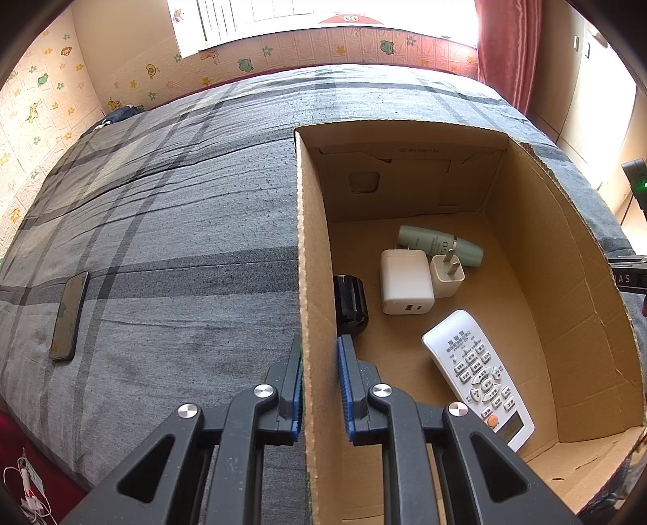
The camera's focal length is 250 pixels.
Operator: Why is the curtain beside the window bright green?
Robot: The curtain isn't green; it's a pinkish red.
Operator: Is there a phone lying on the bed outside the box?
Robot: Yes, a dark phone is lying on the grey bedspread to the left of the box.
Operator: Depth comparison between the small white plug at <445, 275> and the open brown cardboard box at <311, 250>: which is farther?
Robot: The small white plug.
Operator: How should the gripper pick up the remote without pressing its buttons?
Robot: Grip it by its two long side edges, keeping the jaws off the button face, and lift it gently.
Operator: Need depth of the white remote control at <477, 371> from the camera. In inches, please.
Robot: Around 5.8 in.
